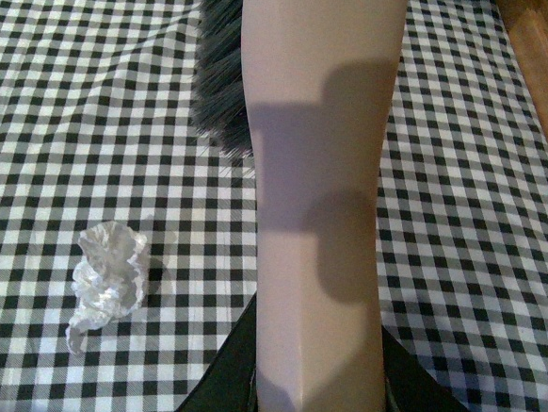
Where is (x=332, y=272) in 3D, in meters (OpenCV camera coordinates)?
(0.011, 0.012, 0.068)

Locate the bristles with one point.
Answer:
[220, 79]

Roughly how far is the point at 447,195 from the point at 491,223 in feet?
0.146

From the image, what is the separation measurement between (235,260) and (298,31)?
241 millimetres

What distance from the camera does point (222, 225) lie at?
30.9cm

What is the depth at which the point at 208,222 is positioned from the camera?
309 mm

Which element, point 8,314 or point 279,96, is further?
point 8,314

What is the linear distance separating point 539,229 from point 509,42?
0.770 ft

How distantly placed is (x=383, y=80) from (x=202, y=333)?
0.795ft

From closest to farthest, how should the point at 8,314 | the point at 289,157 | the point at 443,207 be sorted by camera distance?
the point at 289,157
the point at 8,314
the point at 443,207

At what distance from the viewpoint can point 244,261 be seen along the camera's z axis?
29.9 centimetres

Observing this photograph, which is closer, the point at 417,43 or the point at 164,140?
the point at 164,140

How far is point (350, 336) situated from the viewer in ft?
0.221

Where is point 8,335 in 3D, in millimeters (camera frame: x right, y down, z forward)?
(-188, 91, 258)

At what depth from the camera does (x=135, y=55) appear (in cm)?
36.9

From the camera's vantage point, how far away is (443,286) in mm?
304

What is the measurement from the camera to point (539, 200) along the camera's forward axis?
0.350 meters

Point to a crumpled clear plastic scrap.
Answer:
[109, 281]

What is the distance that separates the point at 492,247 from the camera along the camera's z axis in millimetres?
322
